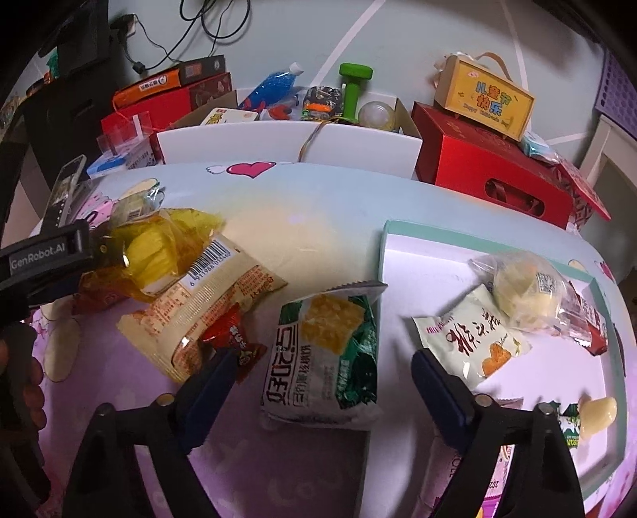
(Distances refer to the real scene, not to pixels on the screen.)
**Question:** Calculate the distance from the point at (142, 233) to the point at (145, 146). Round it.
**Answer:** approx. 47 centimetres

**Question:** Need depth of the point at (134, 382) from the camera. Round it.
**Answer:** approx. 12 centimetres

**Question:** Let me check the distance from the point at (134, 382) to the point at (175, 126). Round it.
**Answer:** approx. 42 centimetres

